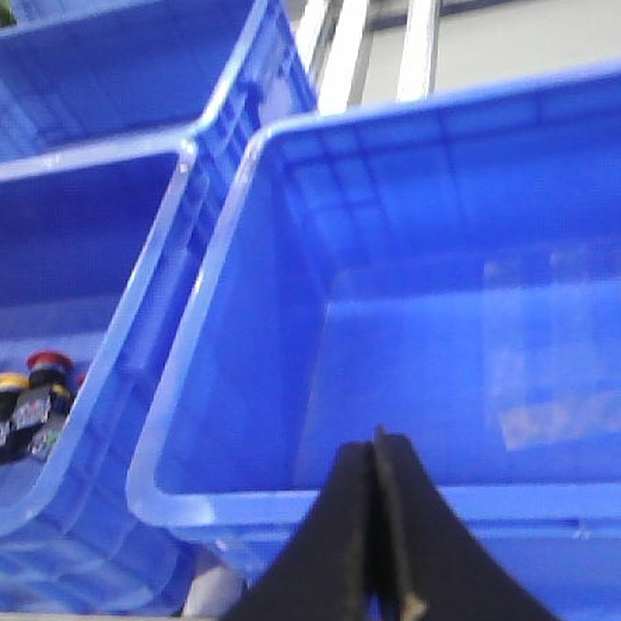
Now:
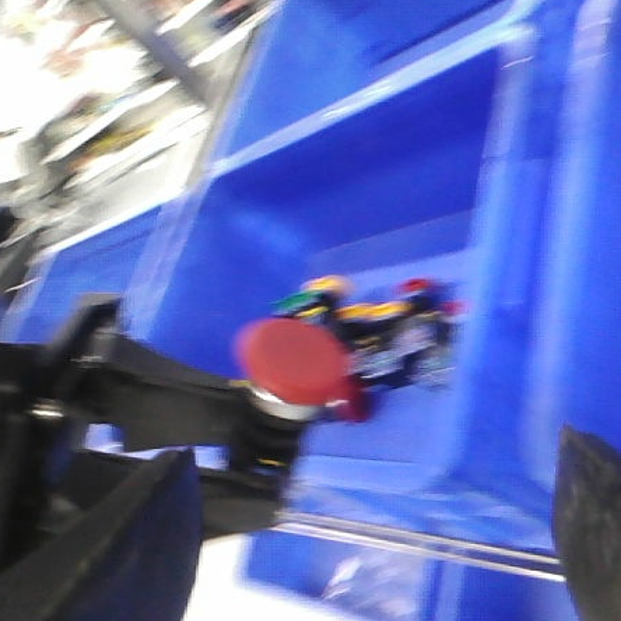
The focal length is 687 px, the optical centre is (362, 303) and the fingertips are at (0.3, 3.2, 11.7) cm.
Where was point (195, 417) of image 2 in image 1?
out of view
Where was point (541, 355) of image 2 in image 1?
[153, 406]
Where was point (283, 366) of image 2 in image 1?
out of view
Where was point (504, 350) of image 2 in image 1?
[121, 406]
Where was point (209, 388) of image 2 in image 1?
out of view
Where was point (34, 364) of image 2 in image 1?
out of view
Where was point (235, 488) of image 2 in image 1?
out of view
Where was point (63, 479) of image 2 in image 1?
out of view
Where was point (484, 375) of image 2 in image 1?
[94, 426]
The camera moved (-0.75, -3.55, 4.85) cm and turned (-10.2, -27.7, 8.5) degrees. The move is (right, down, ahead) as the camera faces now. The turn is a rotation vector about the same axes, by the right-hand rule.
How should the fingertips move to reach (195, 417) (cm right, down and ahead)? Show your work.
Same point in image 1: out of view, so can't triangulate
Estimated depth ≈ 27.4 cm
Right of the camera = (x − centre x) × depth ÷ focal length = (195 − 362) × 27.4 ÷ 687 = -6.7 cm
Down from the camera = (y − centre y) × depth ÷ focal length = (417 − 303) × 27.4 ÷ 687 = 4.5 cm
Offset = (right, down, depth) − fingertips = (-6.7, 4.5, 27.4) − (0.3, 3.2, 11.7) = (-7.0, 1.3, 15.7) cm
Between the fingers? no
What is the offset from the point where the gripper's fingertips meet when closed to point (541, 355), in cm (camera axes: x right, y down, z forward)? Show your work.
Same point in image 1: (153, 406)
Lens distortion: small
Corrected for the turn = (153, 406) rotated by (10.2, 27.7, -8.5) degrees = (501, 284)
Parallax in y = 284 − 355 = -71 px
Pixels from centre = 284 − 303 = -19 px
Depth = (focal length × move down − pixels from centre × move ahead) ÷ parallax = (687 × (-3.55) − (-19) × 4.85) ÷ (-71) = (-2438.85 − (-92.15)) ÷ (-71) = -2346.7 ÷ (-71) = 33.1 cm
Right of the camera = (x − centre x) × depth ÷ focal length = (541 − 362) × 33.1 ÷ 687 = 8.6 cm
Down from the camera = (y − centre y) × depth ÷ focal length = (355 − 303) × 33.1 ÷ 687 = 2.5 cm
Offset = (right, down, depth) − fingertips = (8.6, 2.5, 33.1) − (0.3, 3.2, 11.7) = (8.3, -0.7, 21.4) cm
Between the fingers? no
